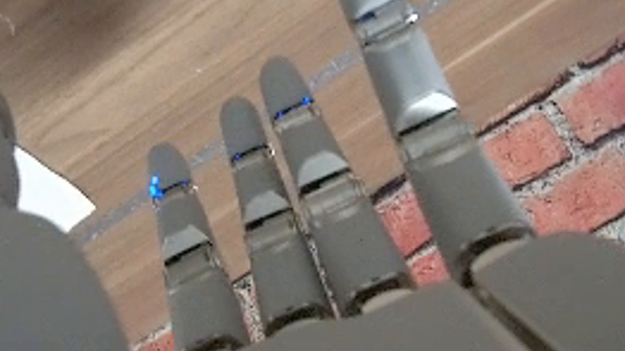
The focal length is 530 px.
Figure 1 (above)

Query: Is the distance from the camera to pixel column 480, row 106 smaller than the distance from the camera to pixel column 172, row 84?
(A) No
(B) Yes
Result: (A)
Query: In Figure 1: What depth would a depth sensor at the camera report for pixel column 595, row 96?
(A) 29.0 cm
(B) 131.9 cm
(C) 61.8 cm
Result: (C)
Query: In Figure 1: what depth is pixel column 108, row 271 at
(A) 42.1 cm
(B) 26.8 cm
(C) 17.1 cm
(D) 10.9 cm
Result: (A)
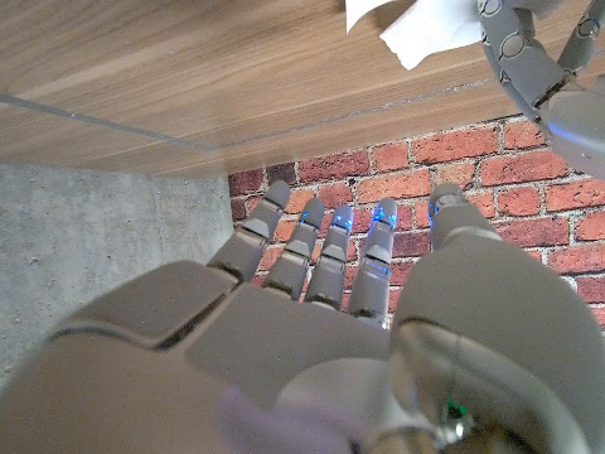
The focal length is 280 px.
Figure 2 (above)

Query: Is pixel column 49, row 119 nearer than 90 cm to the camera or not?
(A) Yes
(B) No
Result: (A)
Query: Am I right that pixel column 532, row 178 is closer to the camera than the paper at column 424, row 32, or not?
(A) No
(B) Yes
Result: (A)
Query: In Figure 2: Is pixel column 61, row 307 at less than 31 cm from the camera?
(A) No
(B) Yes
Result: (A)
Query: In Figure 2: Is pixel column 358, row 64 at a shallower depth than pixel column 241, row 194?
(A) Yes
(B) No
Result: (A)
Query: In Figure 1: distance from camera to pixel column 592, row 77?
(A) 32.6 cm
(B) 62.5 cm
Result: (B)
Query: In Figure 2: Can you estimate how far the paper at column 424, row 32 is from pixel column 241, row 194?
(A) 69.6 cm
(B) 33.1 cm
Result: (A)
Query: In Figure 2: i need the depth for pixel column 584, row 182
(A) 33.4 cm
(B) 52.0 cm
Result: (B)
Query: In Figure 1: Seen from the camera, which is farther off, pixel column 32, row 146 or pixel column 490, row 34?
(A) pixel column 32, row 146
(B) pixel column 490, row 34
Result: (B)
